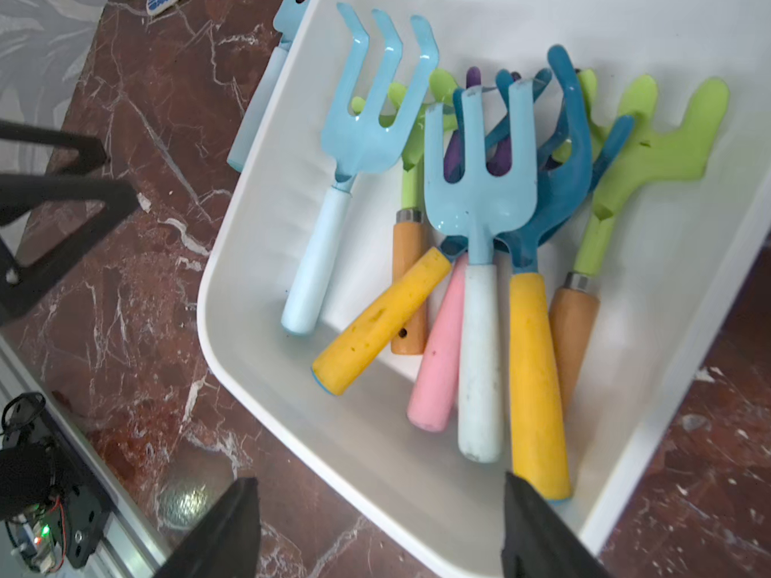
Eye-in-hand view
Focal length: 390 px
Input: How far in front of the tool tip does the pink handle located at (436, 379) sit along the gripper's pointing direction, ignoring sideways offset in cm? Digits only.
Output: 11.4
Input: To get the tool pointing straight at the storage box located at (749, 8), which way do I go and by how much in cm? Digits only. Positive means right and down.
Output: (19.1, -11.4)
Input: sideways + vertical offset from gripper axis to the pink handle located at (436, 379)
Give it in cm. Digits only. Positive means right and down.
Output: (3.4, 6.5)
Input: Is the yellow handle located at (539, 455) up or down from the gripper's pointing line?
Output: down
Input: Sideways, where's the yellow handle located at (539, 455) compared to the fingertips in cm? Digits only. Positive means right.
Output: 7.5
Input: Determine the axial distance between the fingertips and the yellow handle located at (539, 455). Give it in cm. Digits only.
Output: 6.3
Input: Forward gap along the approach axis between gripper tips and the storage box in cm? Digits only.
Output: 17.4
